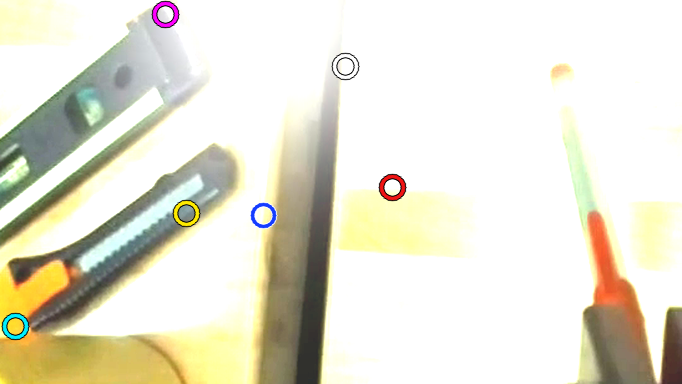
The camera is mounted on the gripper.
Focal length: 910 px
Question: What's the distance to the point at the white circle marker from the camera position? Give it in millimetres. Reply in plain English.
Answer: The camera is separated from the point at the white circle marker by 403 mm.

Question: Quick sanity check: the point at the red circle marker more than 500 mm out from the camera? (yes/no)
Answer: no

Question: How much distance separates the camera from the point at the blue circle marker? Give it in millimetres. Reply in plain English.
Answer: In this image, the depth of the point at the blue circle marker is roughly 415 mm.

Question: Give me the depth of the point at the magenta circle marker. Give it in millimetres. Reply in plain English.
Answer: Looking through the camera, the point at the magenta circle marker is about 429 mm away.

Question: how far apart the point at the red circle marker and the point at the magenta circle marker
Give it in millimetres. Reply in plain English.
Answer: The real-world distance between the point at the red circle marker and the point at the magenta circle marker is approximately 129 mm.

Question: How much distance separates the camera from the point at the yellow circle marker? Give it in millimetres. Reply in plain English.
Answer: The z-distance from the camera to the point at the yellow circle marker is 419 mm.

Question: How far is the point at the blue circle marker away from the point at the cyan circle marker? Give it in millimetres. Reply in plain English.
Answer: The point at the blue circle marker and the point at the cyan circle marker sit about 137 mm from each other.

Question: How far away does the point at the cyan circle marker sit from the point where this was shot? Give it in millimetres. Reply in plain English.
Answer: The camera sees the point at the cyan circle marker at a depth of 458 mm.

